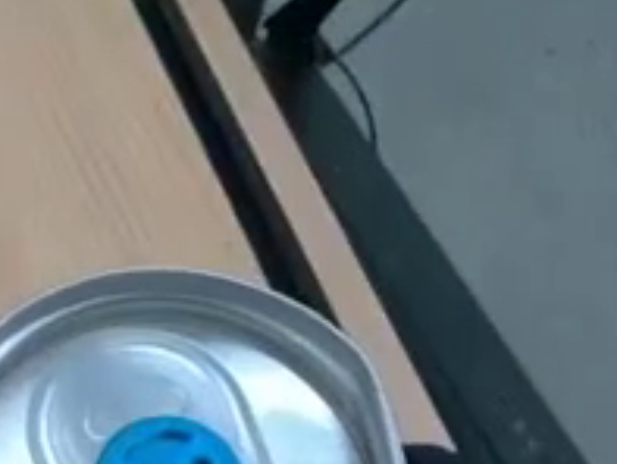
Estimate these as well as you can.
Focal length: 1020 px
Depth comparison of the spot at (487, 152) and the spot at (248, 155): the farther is the spot at (487, 152).
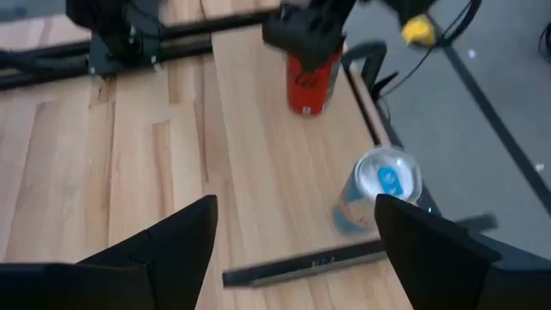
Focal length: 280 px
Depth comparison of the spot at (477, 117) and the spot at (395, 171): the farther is the spot at (477, 117).
